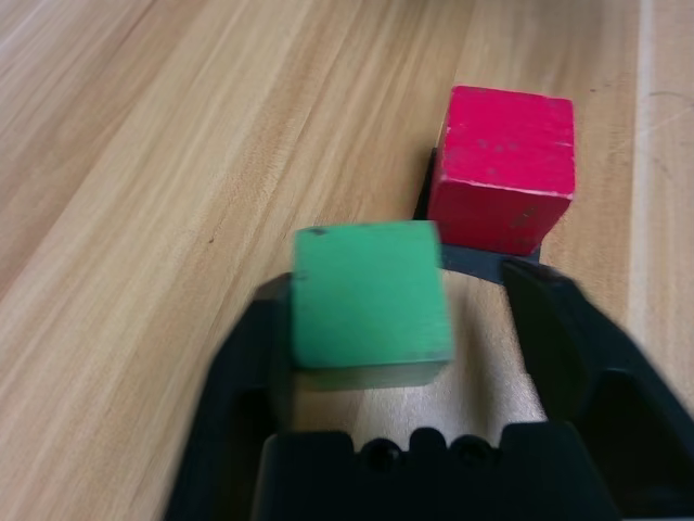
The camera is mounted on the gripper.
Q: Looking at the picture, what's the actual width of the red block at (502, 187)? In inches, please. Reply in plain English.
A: The red block at (502, 187) has a width of 1.7 inches.
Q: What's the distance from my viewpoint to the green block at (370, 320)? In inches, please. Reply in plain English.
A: From the viewpoint of this photo, the green block at (370, 320) is 4.6 inches away.
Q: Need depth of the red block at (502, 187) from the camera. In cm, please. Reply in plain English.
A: In camera coordinates, the red block at (502, 187) has a depth of 13.2 centimetres.
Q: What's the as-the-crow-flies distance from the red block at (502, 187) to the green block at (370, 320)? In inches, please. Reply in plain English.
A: The straight-line distance between the red block at (502, 187) and the green block at (370, 320) is 2.3 inches.
